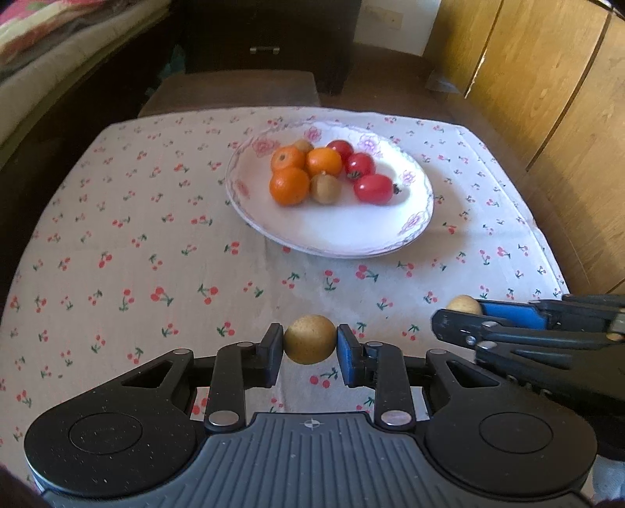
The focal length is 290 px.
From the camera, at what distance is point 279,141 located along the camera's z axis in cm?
28.7

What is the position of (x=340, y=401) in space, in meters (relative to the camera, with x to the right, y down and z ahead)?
(0.019, 0.088, 0.178)

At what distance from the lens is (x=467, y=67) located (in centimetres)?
78.3

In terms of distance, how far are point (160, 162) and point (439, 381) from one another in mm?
329

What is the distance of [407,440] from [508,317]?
0.13m

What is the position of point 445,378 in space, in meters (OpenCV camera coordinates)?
(0.040, 0.033, 0.076)

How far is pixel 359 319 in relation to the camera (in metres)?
0.21

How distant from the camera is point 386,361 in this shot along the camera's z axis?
0.09m

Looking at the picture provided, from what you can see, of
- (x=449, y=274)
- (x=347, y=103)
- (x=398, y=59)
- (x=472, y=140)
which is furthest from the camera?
(x=398, y=59)

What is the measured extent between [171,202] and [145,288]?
93 mm

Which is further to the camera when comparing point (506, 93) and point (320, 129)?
point (506, 93)

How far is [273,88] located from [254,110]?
3.54 inches

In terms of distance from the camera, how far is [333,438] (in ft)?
0.18

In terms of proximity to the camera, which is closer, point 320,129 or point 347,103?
point 320,129

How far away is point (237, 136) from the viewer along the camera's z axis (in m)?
0.32

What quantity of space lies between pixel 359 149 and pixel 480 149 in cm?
22.3

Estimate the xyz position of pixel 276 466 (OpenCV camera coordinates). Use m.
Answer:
(-0.007, 0.038, 0.047)

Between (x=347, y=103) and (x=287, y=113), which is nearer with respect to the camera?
(x=287, y=113)

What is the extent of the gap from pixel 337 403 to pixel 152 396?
139 millimetres

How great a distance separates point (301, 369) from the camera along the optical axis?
0.19m

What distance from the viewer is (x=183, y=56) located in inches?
25.71

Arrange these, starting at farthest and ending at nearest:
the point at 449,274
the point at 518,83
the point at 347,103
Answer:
the point at 347,103, the point at 518,83, the point at 449,274

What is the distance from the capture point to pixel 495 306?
154mm
